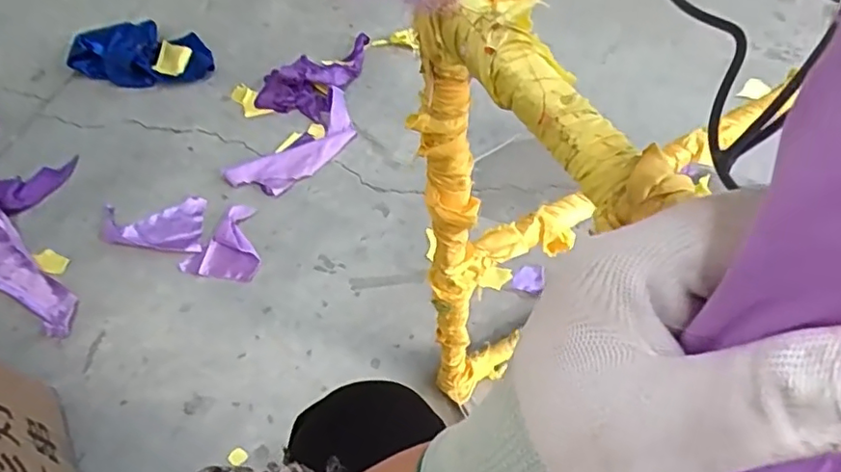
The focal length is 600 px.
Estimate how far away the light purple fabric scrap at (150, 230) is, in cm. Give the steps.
Opposite edges: (103, 219), (203, 225)
Actual size ≈ 18.7 cm
Size in the image = √((203 - 103)² + (225 - 219)²) = 100 px
Distance = focal length · actual size / size in the image = 600 · 18.7 / 100 = 112.2 cm
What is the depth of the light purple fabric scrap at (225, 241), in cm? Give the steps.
Opposite edges: (179, 264), (260, 264)
Actual size ≈ 14.5 cm
Size in the image = 260 - 179 = 81 px
Distance = focal length · actual size / size in the image = 600 · 14.5 / 81 = 107.4 cm
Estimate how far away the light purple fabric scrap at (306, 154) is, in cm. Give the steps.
Opposite edges: (228, 182), (343, 92)
Actual size ≈ 29.3 cm
Size in the image = √((343 - 228)² + (182 - 92)²) = 146 px
Distance = focal length · actual size / size in the image = 600 · 29.3 / 146 = 120.4 cm
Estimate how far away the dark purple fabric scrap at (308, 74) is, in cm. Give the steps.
Opposite edges: (254, 105), (369, 38)
Actual size ≈ 28.4 cm
Size in the image = √((369 - 254)² + (105 - 38)²) = 133 px
Distance = focal length · actual size / size in the image = 600 · 28.4 / 133 = 128.1 cm
